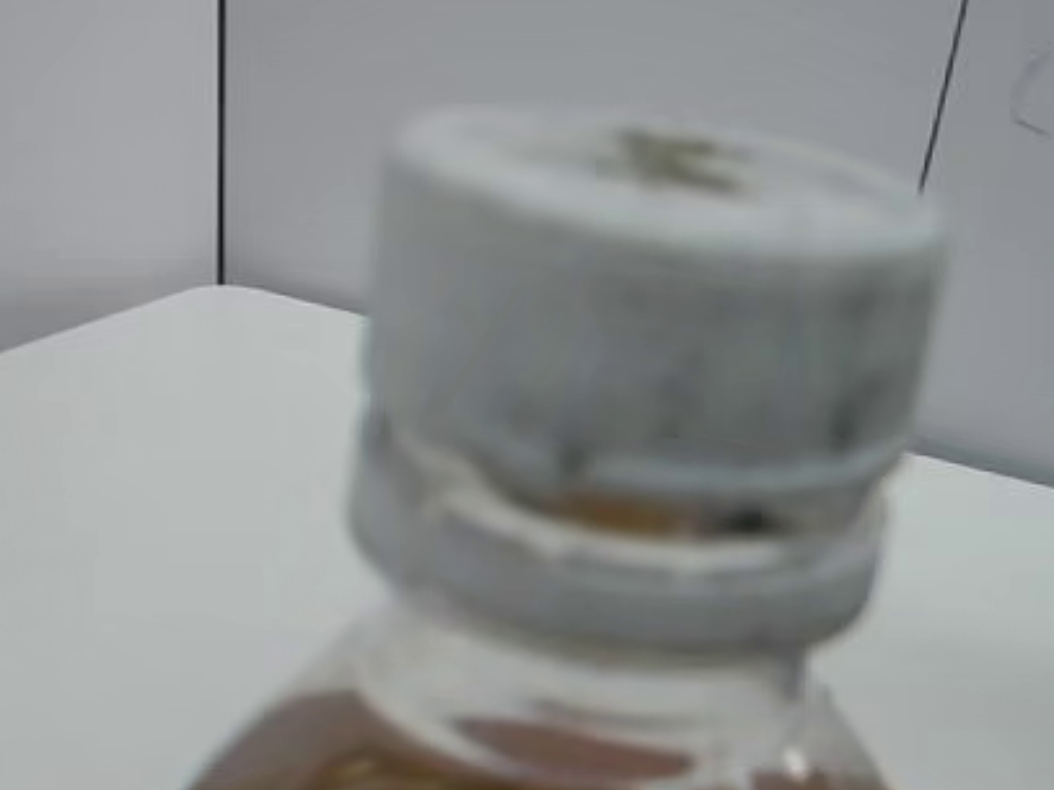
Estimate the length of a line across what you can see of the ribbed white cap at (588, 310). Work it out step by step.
True size ≈ 28.8 cm
Endpoints: (374, 285), (922, 349)
Size in pixels = √((922 − 374)² + (349 − 285)²) = 552 px
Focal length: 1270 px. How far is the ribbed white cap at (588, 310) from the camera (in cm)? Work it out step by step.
Distance from the camera = focal length × true size ÷ size in pixels = 1270 × 28.8 ÷ 552 = 66.3 cm
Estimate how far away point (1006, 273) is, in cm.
60.1
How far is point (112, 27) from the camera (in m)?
0.64
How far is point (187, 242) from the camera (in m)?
0.72
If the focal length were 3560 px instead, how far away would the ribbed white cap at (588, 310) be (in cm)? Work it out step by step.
Distance from the camera = focal length × true size ÷ size in pixels = 3560 × 28.8 ÷ 552 = 185.7 cm
